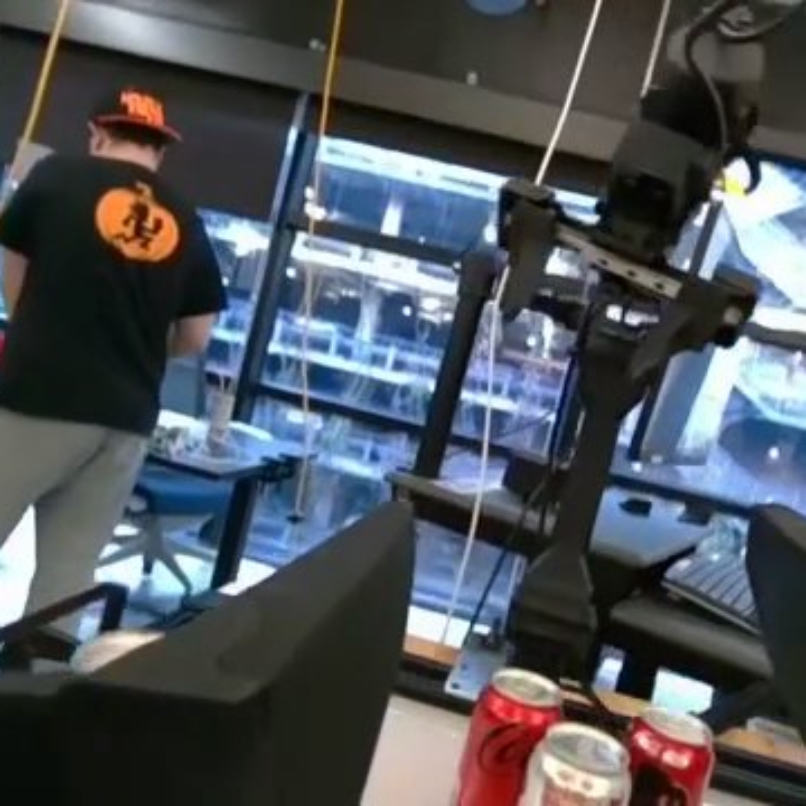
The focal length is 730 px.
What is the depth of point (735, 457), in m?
3.21
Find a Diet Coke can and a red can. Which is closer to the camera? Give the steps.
Diet Coke can: pixel (585, 751), depth ≈ 46.3 cm
Red can: pixel (520, 701), depth ≈ 51.4 cm
Depths: 46.3 < 51.4
Closer to the camera: Diet Coke can
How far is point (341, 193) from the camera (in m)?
3.28
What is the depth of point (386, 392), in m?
3.33
